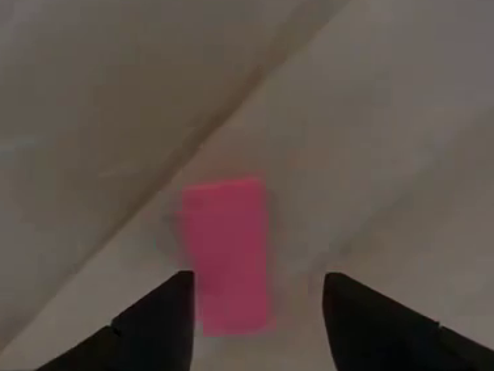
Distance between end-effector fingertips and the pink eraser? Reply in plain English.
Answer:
The straight-line distance between the gripper tips and the pink eraser is 1.5 centimeters.
